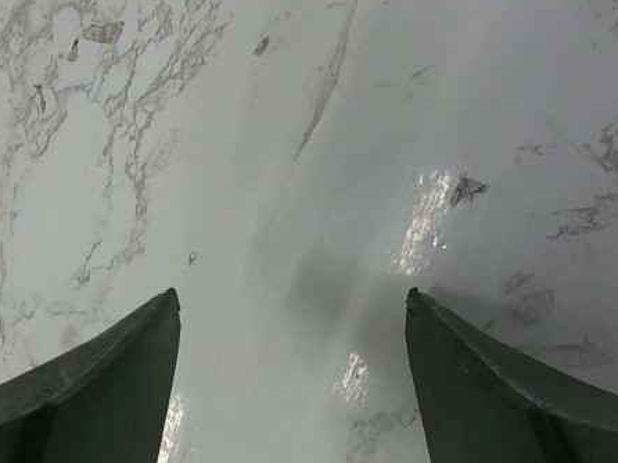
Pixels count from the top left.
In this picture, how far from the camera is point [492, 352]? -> 100 mm
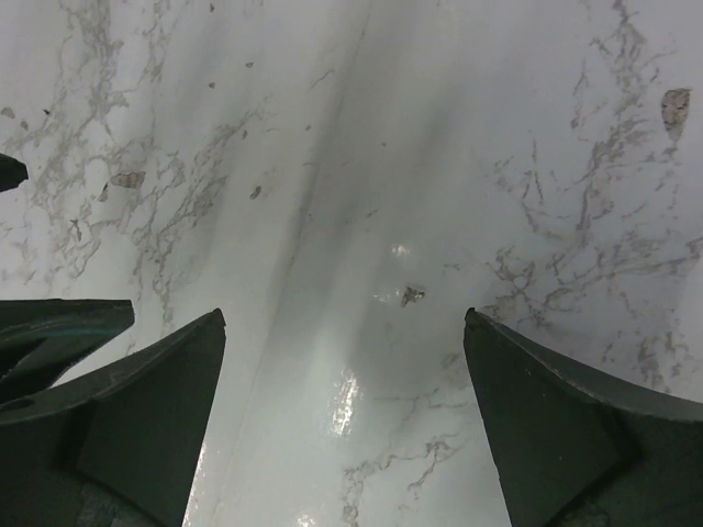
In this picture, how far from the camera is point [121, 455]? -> 83 mm
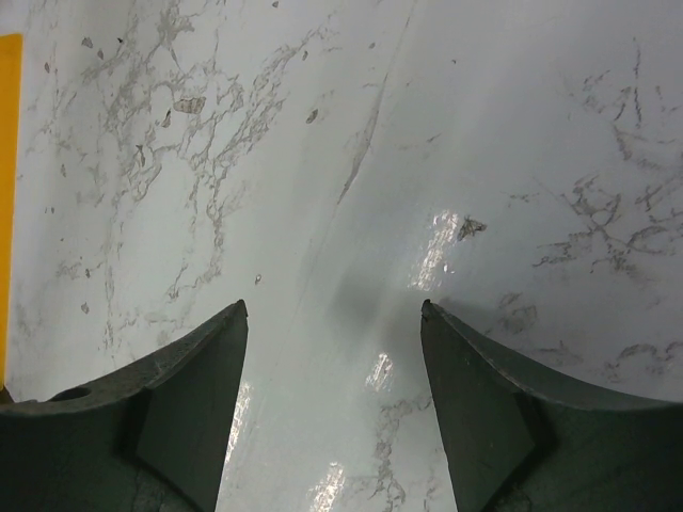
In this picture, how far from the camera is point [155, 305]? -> 246 mm
